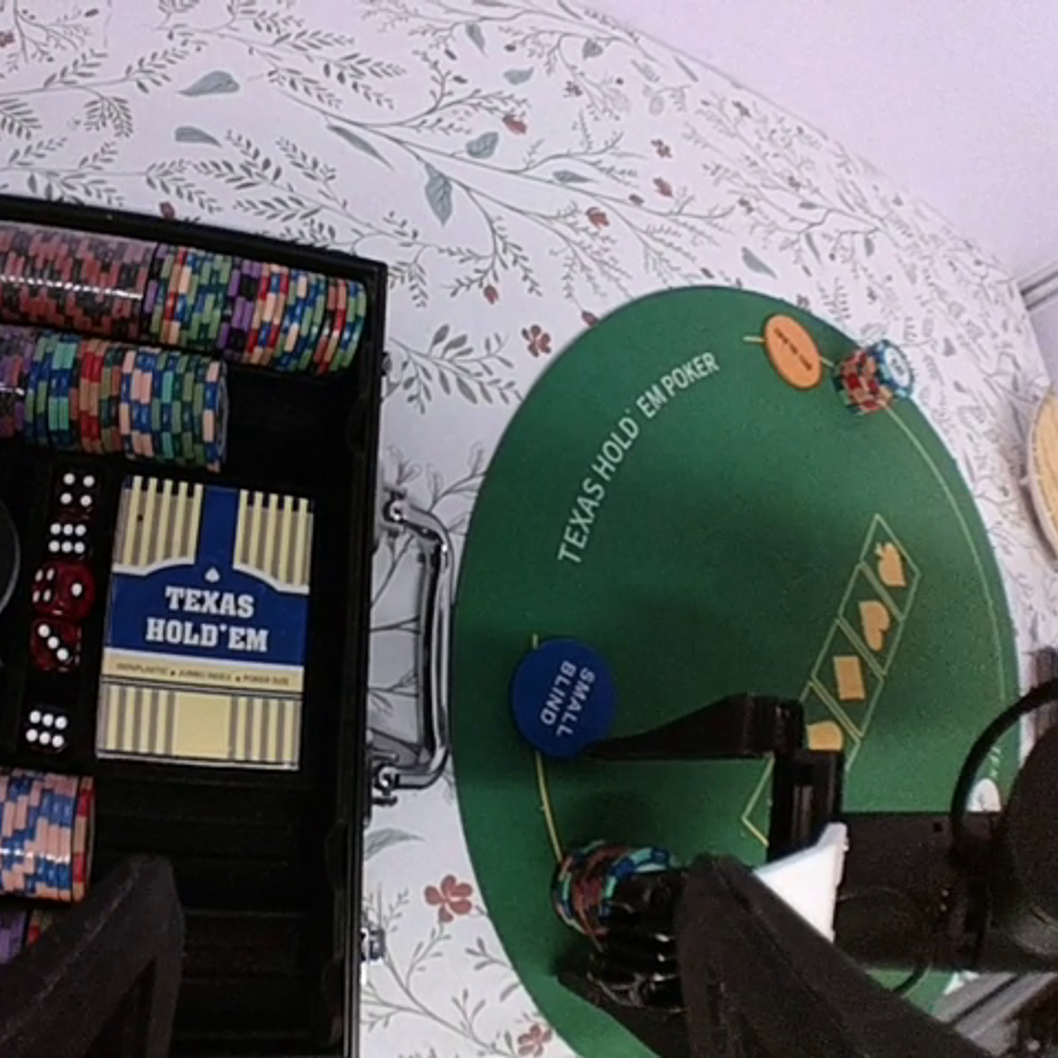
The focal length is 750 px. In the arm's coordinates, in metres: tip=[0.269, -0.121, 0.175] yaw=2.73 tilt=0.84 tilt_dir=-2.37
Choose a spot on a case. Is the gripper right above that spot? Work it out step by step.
Case: at (261, 847)
Where the gripper would land: (247, 809)
Error right in the picture ≈ 0.006 m
Error up in the picture ≈ -0.013 m
Picture right, in the arm's axes = (cos(yaw), sin(yaw)) = (cos(2.73), sin(2.73)) = (-0.916, 0.400)
Picture up, in the arm's axes = (-sin(yaw), cos(yaw)) = (-0.400, -0.916)
Move = error right × picture right + error up × picture up = 0.006 × (-0.916, 0.400) + (-0.013) × (-0.400, -0.916) = (0.000, 0.014) m
Goal = tip + move = (0.269, -0.121) + (0.000, 0.014) = (0.269, -0.107) m
Length of the move = √(0.000² + 0.014²) = 0.014 m
Lined up (within 0.02 m)? 0.014 < 0.02, so yes
